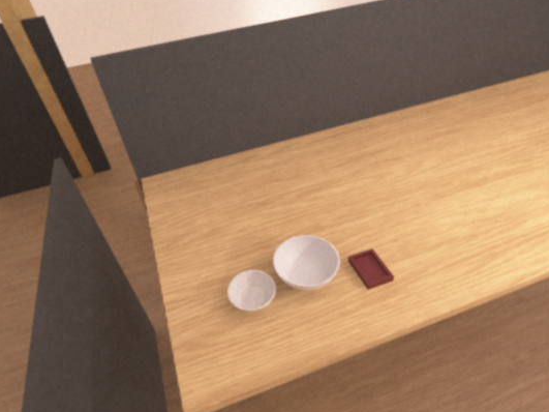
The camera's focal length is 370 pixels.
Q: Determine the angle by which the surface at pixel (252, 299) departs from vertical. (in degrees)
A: 90
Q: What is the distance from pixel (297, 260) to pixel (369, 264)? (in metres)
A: 0.16
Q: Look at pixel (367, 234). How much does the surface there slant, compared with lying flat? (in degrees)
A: 0
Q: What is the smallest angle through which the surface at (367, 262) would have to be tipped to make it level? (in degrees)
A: 0
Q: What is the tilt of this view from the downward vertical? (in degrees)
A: 48
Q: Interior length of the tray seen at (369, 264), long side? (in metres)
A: 0.07
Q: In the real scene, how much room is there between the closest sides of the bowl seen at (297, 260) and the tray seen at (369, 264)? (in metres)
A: 0.04
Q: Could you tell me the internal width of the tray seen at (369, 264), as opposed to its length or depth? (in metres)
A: 0.05
